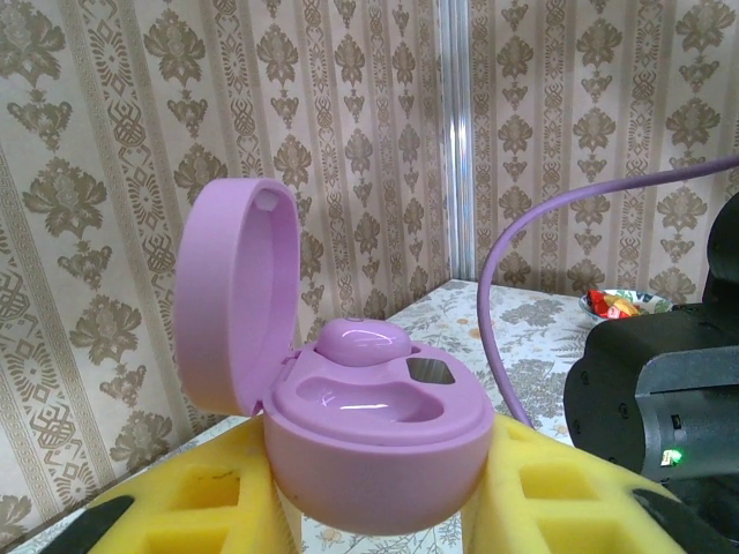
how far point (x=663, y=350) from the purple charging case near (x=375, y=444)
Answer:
Straight-line distance, point (x=663, y=350) to the purple charging case near (x=375, y=444): 161 millimeters.
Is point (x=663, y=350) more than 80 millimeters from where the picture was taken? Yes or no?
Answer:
Yes
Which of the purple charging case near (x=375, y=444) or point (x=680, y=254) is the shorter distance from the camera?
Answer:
Between point (x=680, y=254) and the purple charging case near (x=375, y=444), the nearer to the camera turns out to be the purple charging case near (x=375, y=444).
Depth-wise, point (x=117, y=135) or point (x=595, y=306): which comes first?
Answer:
Between point (x=117, y=135) and point (x=595, y=306), the lens is nearest to point (x=117, y=135).
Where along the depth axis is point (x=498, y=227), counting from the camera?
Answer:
Relative to the camera, point (x=498, y=227) sits at a depth of 942 millimeters.
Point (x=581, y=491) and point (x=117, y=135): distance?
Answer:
Going straight from point (x=581, y=491) to point (x=117, y=135) covers 505 millimeters.
